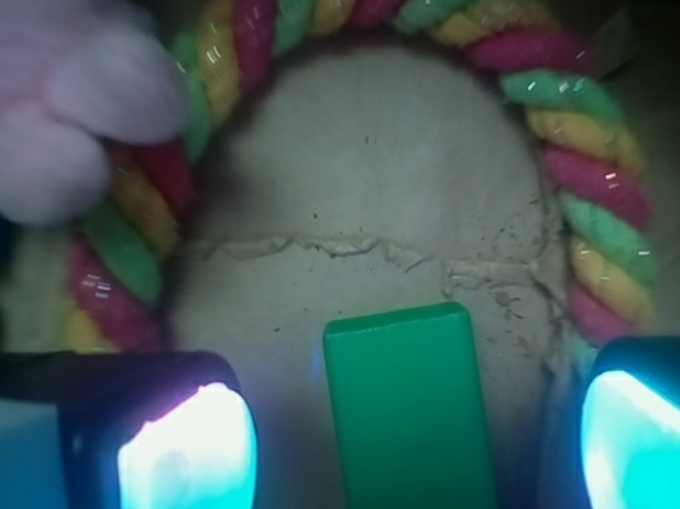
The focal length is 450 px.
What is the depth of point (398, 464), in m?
0.086
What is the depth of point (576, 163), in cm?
9.2
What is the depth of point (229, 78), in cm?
9.3
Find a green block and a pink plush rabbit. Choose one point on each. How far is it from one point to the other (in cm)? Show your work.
Green block: at (402, 367), depth ≈ 8.8 cm
Pink plush rabbit: at (81, 75), depth ≈ 6.2 cm
Gap across the image ≈ 6.8 cm
Depth gap = 8.8 - 6.2 = 2.6 cm
Total distance = sqrt(gap across the image^2 + depth gap^2) = sqrt(6.8^2 + 2.6^2) = 7.3 cm
